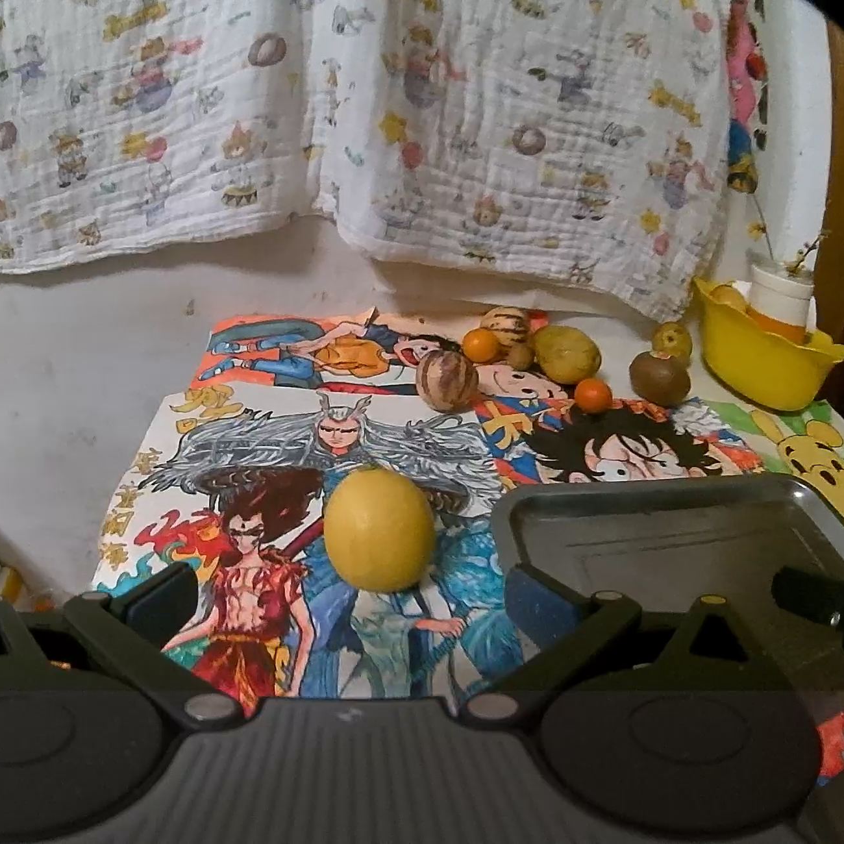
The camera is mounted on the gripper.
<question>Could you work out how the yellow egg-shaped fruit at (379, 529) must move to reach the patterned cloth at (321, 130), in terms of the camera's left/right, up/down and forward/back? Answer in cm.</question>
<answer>left by 4.1cm, up by 33.5cm, forward by 16.0cm</answer>
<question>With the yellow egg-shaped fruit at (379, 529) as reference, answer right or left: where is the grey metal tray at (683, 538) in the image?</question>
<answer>right</answer>
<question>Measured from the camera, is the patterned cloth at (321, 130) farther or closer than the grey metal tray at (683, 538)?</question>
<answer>farther</answer>
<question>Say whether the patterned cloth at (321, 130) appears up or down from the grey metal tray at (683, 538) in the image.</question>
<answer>up</answer>
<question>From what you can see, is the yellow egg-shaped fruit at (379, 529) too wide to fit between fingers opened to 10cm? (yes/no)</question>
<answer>no</answer>
